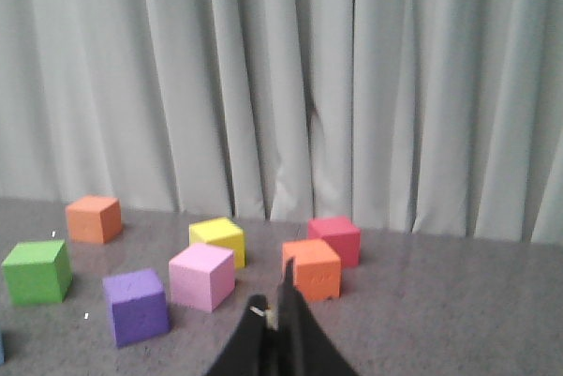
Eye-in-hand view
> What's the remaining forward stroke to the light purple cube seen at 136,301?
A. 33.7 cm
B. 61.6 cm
A
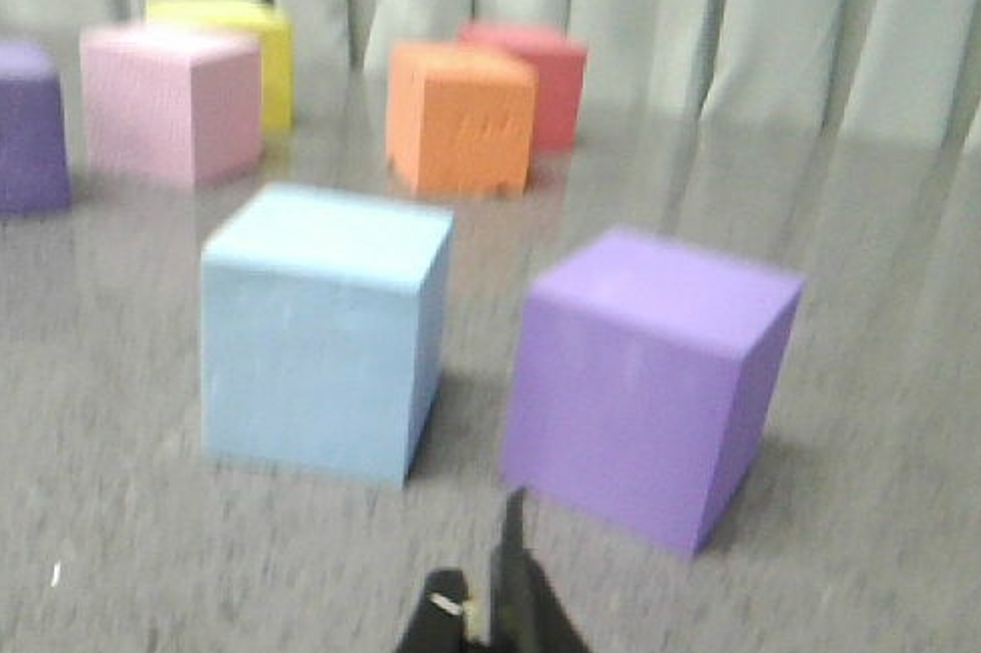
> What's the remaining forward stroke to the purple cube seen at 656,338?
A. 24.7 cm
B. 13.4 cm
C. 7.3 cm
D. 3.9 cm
B
